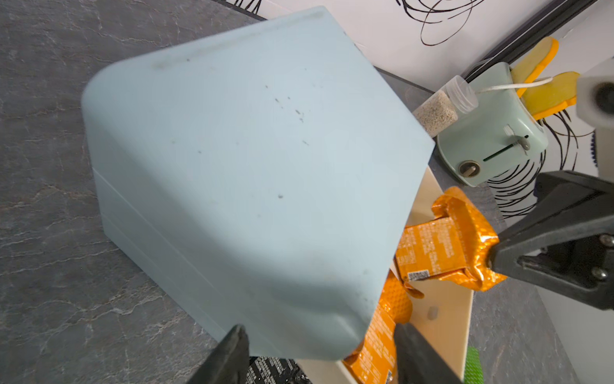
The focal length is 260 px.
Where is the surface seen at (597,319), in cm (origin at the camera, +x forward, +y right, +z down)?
(51.4, 60.5, 24.8)

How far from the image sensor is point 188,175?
9.5cm

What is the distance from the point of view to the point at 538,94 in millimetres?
479

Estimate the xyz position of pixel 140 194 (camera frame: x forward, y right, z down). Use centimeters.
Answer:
(11.2, -6.8, 0.1)

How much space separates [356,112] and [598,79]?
0.14 meters

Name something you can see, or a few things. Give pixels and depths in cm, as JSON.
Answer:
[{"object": "pale-blue cabinet", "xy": [253, 153], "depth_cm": 10.8}]

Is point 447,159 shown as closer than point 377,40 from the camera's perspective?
Yes

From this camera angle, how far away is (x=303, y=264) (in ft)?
0.33

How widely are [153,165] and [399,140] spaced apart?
140mm

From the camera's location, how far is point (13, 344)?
0.557ft

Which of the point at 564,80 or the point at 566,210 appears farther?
the point at 564,80

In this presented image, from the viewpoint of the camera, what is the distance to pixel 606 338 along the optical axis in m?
0.51

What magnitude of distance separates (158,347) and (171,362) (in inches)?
0.56

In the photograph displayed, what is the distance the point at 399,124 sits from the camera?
0.18 m

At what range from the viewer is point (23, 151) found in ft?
0.68

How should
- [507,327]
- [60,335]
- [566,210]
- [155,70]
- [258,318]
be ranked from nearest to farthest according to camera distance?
[155,70] → [258,318] → [566,210] → [60,335] → [507,327]

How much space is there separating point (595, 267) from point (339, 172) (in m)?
0.17

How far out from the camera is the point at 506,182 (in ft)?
2.18
